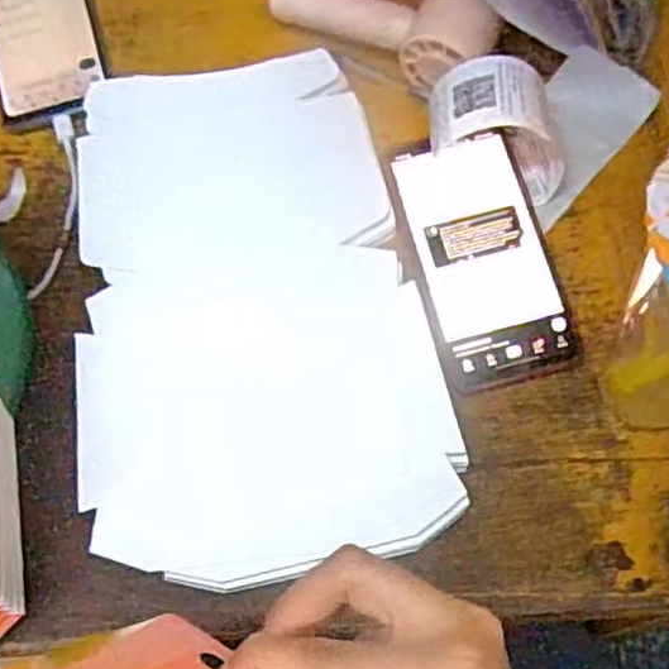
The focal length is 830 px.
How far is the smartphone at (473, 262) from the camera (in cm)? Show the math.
Edge pixels: (453, 146), (518, 380)
Actual span across the view ≈ 14.5 cm
Apparent span = √((518 - 453)² + (380 - 146)²) = 243 px
Distance = focal length × actual span / apparent span = 830 × 14.5 / 243 = 49.5 cm
